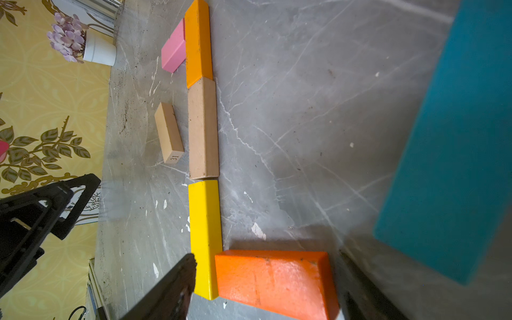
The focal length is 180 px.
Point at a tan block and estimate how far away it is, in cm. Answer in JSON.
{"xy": [203, 136], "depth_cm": 16.2}
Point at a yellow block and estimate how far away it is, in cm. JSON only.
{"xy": [203, 191], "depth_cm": 15.7}
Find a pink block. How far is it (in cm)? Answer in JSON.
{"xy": [173, 50], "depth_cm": 21.9}
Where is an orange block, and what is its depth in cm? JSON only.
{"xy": [283, 282], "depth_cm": 10.3}
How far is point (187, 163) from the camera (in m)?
0.213
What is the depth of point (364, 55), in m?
0.096
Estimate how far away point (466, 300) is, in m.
0.069
